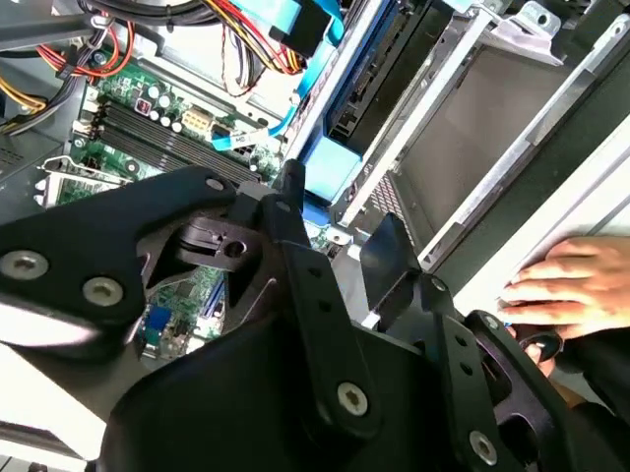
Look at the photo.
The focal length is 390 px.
[request] Tell me which of the surface at <208, 439> and the blue rail seen at <329, 165> sits nearer to the lens.
[reply] the surface at <208, 439>
[request] Could you work out the distance between the surface at <444, 215> and the blue rail seen at <329, 165>?
[reply] 9.2 centimeters
[request] How far into the scene is the surface at <354, 241>, counting from the camera?
[reply] 19.9 centimeters
